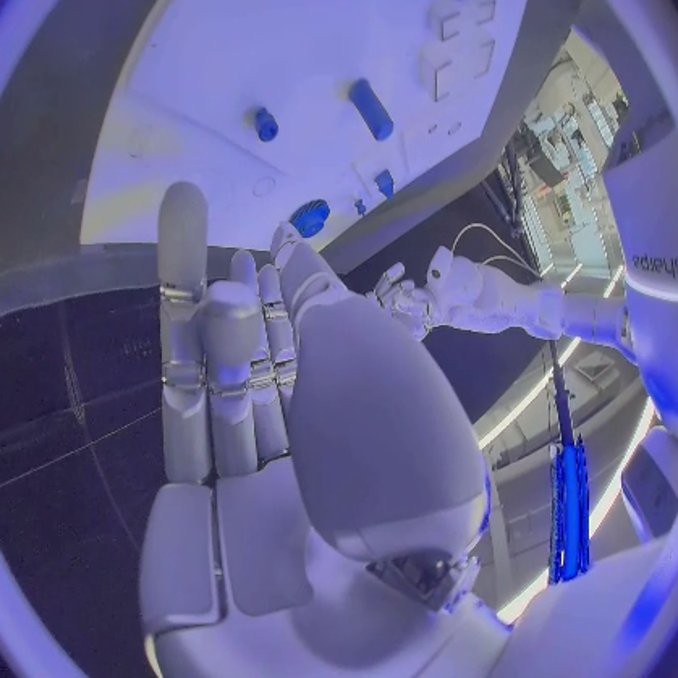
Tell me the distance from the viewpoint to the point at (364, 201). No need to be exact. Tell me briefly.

About 329 mm.

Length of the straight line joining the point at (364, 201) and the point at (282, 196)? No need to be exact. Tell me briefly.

approx 166 mm

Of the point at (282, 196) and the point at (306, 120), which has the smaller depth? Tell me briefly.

The point at (306, 120), I think.

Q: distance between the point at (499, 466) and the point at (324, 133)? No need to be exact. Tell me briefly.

Approximately 3474 mm.

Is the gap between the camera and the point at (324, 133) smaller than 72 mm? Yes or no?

No.

